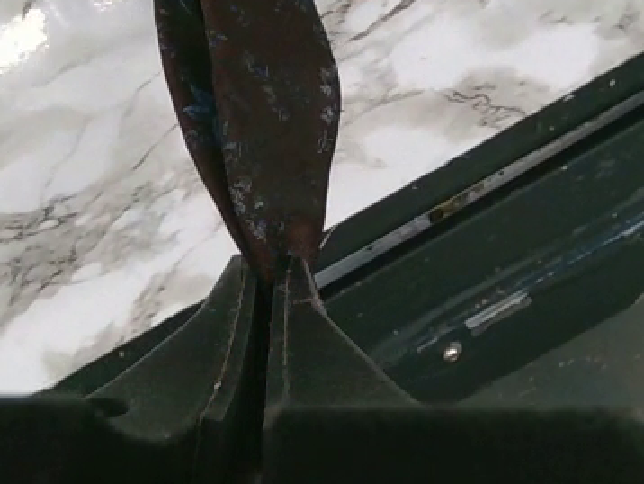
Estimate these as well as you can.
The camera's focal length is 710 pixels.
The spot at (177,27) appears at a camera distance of 15.4 centimeters.
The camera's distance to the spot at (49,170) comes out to 25.1 centimeters.
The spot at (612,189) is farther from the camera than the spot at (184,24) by 19.7 centimeters.
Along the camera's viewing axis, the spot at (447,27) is 26.4 centimeters out.
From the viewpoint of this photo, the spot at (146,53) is 23.4 centimeters away.
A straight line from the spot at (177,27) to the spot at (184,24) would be 0.2 centimeters long.
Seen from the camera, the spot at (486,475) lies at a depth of 3.2 centimeters.
